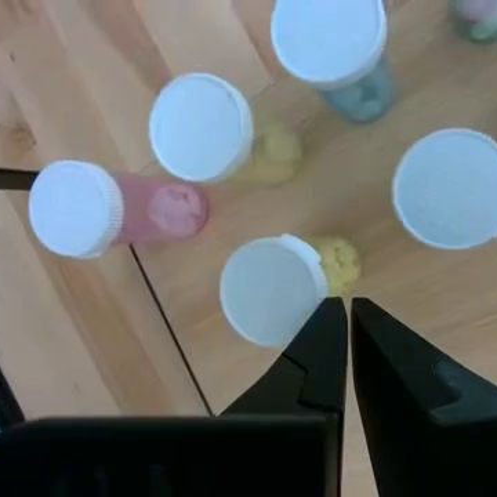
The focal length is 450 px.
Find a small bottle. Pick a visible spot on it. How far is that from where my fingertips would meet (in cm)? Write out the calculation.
Where the fingertips would meet: at (354, 322), depth ≈ 10.9 cm
Small bottle: at (329, 32), depth ≈ 10.2 cm
Forward = object depth - fingertip depth = 10.2 - 10.9 = -0.7 cm
Right of the fingertips ≈ -0.6 cm
Down from the fingertips ≈ -6.7 cm
Straight-line distance = √(forward² + right² + down²) = √((-0.7)² + (-0.6)² + (-6.7)²) = 6.8 cm
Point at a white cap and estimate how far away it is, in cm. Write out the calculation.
Location: (454, 187)
Edge pixels: (455, 129), (455, 249)
Apparent size = 249 - 129 = 120 px
True size ≈ 2.6 cm
Distance = focal length · true size / apparent size = 450 · 2.6 / 120 = 9.8 cm
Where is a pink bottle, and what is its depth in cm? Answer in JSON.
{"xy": [98, 209], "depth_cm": 12.4}
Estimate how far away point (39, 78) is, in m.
0.25
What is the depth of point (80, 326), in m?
0.25
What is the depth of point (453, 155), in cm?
9.8
